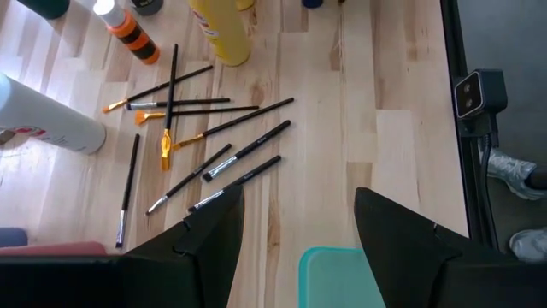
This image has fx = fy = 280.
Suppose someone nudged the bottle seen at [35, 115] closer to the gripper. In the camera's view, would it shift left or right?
Right.
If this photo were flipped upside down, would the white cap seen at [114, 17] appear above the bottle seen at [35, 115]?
No.
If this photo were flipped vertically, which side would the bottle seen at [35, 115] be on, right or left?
Left.
